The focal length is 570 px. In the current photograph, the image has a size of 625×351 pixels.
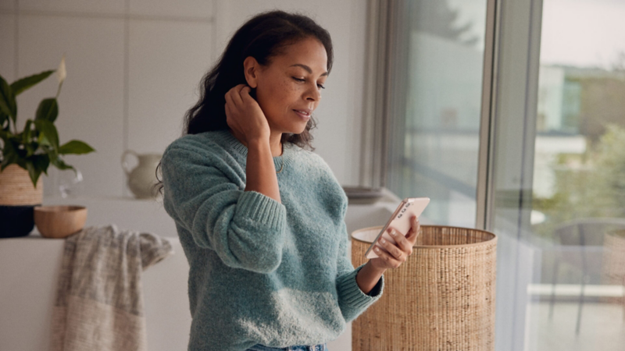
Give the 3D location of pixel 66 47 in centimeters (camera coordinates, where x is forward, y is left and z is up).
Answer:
(378, 163, 85)

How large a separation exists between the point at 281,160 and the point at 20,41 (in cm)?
341

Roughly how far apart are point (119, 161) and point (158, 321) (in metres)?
2.16

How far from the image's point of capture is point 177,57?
12.7ft

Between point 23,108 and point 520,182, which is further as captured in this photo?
point 23,108

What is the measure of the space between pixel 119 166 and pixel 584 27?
323cm

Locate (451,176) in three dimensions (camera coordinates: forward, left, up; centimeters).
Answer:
(252, -62, -1)

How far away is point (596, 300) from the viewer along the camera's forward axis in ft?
4.05

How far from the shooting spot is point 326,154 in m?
4.16

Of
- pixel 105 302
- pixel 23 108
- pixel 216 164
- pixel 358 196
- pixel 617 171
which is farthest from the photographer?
pixel 23 108

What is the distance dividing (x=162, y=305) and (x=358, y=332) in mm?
915

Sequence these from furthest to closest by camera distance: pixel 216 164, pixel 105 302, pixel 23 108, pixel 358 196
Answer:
pixel 23 108 → pixel 358 196 → pixel 105 302 → pixel 216 164

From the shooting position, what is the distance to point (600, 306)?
122 cm

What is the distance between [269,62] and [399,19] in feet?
9.24

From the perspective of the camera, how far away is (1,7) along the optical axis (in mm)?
3713

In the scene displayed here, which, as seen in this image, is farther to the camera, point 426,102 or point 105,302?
point 426,102

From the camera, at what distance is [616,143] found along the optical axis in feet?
3.94

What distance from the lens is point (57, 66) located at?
3.77m

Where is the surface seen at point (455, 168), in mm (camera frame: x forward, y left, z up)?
(2473, -621, 32)

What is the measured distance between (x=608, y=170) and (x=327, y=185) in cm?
63

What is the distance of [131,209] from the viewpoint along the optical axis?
305 cm

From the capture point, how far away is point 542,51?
1525mm

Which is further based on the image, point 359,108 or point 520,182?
point 359,108
